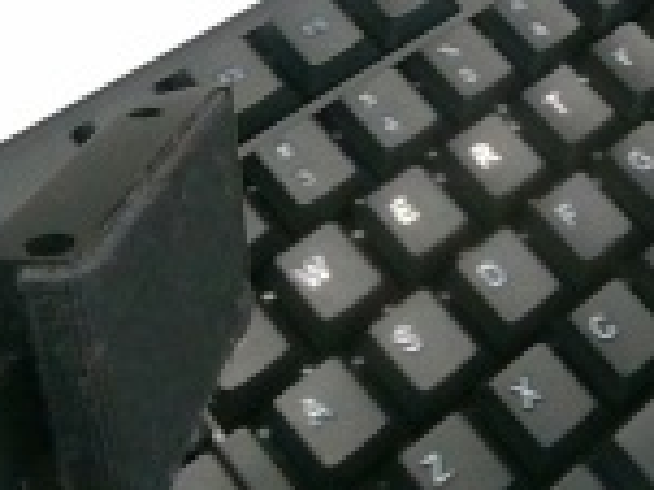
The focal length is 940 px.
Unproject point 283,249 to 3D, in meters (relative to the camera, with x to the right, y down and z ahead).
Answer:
(-0.007, 0.001, 0.164)

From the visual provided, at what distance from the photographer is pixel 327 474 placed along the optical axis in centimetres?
14.5

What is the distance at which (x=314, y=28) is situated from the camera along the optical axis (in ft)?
0.586

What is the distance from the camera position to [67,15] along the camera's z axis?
0.206 meters

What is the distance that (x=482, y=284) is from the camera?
157 millimetres

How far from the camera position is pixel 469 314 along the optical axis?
0.519 ft

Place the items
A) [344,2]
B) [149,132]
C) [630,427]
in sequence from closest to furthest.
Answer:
[149,132]
[630,427]
[344,2]

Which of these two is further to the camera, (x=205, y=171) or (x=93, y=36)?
(x=93, y=36)

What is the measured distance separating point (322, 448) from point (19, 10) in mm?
118

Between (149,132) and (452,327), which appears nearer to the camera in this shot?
(149,132)

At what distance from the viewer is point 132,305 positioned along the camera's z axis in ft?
0.282

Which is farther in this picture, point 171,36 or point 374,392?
point 171,36

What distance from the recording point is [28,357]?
3.24 inches

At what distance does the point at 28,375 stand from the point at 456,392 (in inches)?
3.38

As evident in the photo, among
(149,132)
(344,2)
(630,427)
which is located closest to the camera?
(149,132)

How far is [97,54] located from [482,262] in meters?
0.095

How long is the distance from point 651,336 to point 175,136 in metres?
0.094

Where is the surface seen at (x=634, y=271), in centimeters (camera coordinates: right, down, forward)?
(5.6, 0.5, 16.3)

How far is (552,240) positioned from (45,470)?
0.103 metres

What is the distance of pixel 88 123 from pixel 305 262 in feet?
0.154

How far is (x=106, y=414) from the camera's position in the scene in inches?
3.23

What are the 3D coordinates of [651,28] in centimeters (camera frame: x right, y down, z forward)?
(6.7, -4.5, 18.6)

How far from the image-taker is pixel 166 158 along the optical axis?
95 millimetres
